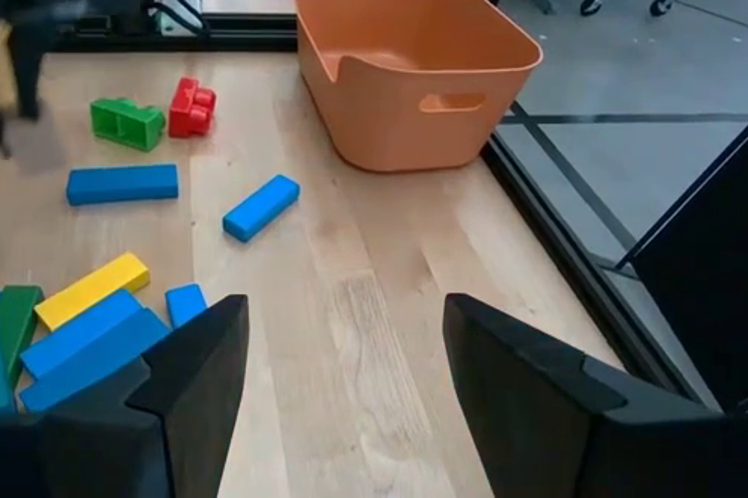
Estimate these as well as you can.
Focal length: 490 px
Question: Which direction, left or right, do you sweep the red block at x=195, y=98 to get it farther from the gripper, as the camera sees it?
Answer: Left

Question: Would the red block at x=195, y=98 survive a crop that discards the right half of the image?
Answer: Yes

